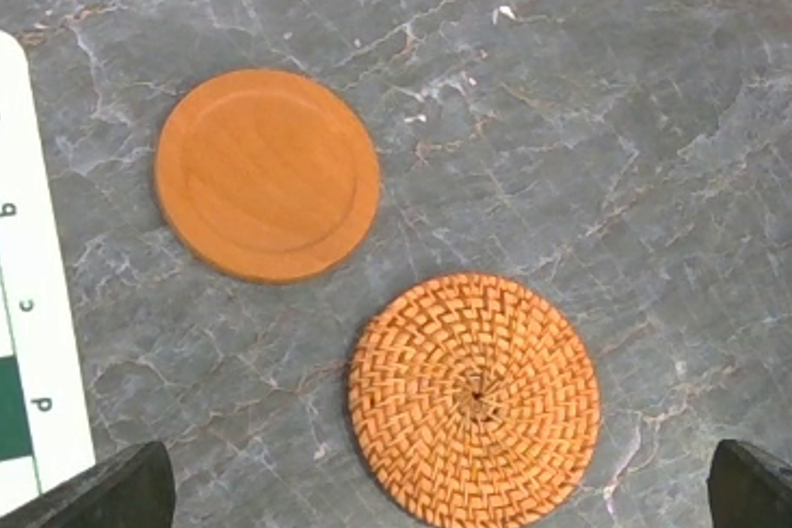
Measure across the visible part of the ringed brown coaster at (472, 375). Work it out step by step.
True span ≈ 10.6 cm
Opposite edges: (349, 404), (598, 404)
Apparent span = 598 - 349 = 249 px
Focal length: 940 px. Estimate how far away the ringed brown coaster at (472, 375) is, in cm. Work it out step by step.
Distance from the camera = focal length * true span / apparent span = 940 * 10.6 / 249 = 40.0 cm
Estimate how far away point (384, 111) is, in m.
0.403
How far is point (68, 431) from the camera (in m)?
0.336
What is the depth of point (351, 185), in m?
0.384
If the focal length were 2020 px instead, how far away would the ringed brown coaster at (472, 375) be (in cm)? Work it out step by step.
Distance from the camera = focal length * true span / apparent span = 2020 * 10.6 / 249 = 86.0 cm
